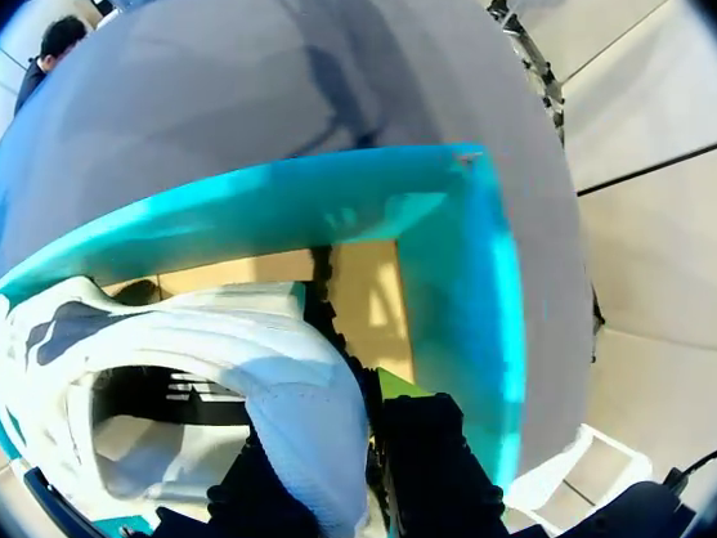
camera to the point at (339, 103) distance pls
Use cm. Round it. 22 centimeters
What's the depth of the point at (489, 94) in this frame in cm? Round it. 23 centimeters
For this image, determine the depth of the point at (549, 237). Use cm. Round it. 23 centimeters
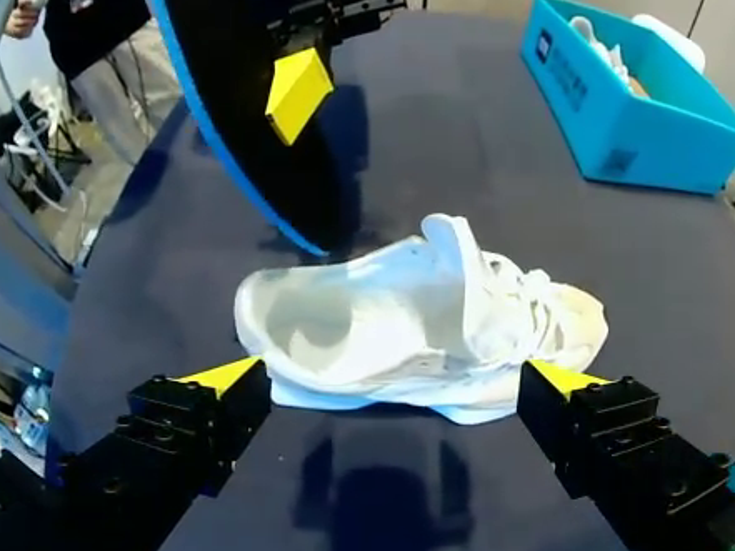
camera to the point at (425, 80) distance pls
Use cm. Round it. 49 centimeters
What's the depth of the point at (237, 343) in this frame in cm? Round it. 30 centimeters
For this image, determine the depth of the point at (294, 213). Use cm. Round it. 14 centimeters
